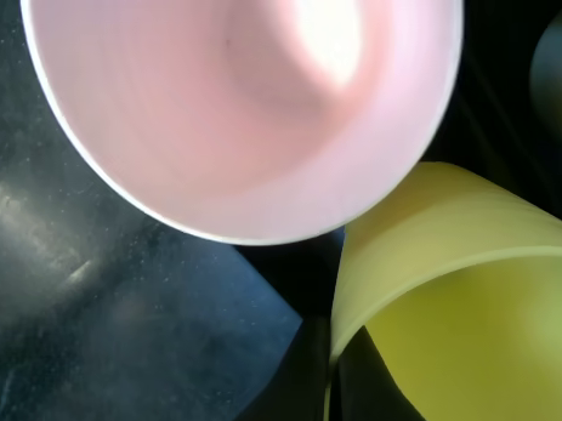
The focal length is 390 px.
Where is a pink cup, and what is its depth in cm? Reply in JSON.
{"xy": [248, 109], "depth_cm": 13.7}
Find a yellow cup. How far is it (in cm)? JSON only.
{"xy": [541, 341], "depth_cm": 12.2}
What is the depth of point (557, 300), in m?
0.120
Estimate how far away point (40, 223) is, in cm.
18.3
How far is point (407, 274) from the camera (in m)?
0.077
